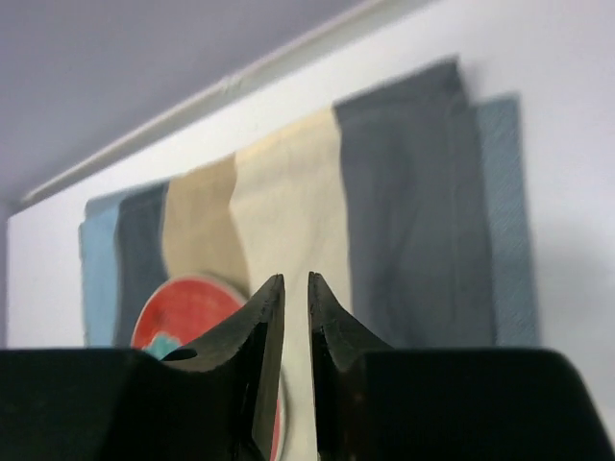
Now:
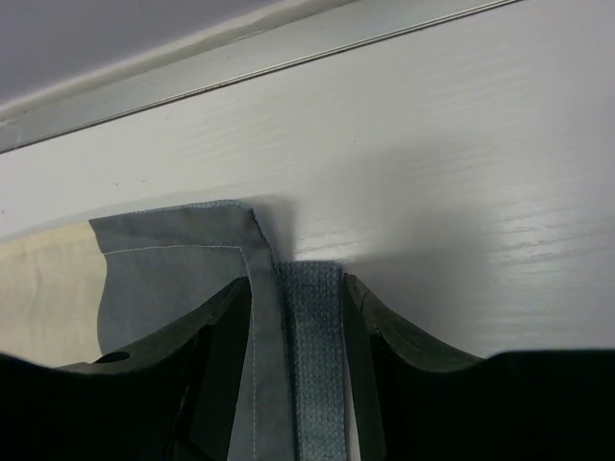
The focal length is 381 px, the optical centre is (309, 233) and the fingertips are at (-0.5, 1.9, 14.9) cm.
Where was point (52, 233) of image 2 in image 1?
[301, 122]
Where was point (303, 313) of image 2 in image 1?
[490, 152]
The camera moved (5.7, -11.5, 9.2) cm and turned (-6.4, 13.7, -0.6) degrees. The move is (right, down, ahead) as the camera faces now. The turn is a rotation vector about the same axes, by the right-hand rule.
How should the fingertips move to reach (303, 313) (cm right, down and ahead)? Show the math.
Match in image 1: (490, 152)
Lens distortion: small
Corrected for the turn = (490, 152) rotated by (6.4, -13.7, 0.6) degrees = (392, 116)
Shift in y = 116 - 313 = -197 px
Pixels from centre = 116 - 233 = -117 px
Depth = (focal length * move down - pixels from centre * move ahead) / shift = (381 * (-11.5) - (-117) * 9.2) / (-197) = (-4381.5 - (-1076.4)) / (-197) = -3305.1 / (-197) = 16.8 cm
Right of the camera = (x - centre x) * depth / focal length = (303 - 309) * 16.8 / 381 = -0.3 cm
Down from the camera = (y - centre y) * depth / focal length = (313 - 233) * 16.8 / 381 = 3.5 cm
From the fingertips = (right, down, depth) - fingertips = (-0.3, 3.5, 16.8) - (-0.5, 1.9, 14.9) = (0.2, 1.6, 1.9) cm
Is that point where the fingertips would close? no
